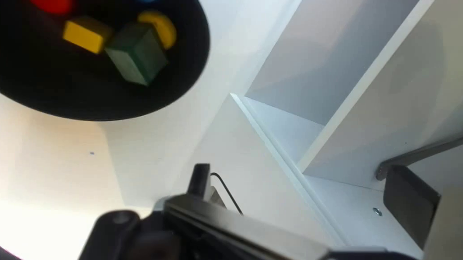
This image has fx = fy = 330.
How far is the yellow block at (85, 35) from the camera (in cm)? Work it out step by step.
Real span ≈ 2.7 cm
Endpoints: (80, 46), (93, 18)
Apparent span = sqrt((93 - 80)^2 + (46 - 18)^2) = 31 px
Distance = focal length * real span / apparent span = 330 * 2.7 / 31 = 28.7 cm
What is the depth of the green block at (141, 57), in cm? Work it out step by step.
Real span ≈ 4.9 cm
Endpoints: (122, 28), (154, 77)
Apparent span = sqrt((154 - 122)^2 + (77 - 28)^2) = 59 px
Distance = focal length * real span / apparent span = 330 * 4.9 / 59 = 27.4 cm
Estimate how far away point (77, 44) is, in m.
0.277
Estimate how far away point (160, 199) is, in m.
0.477
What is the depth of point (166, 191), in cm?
47.2
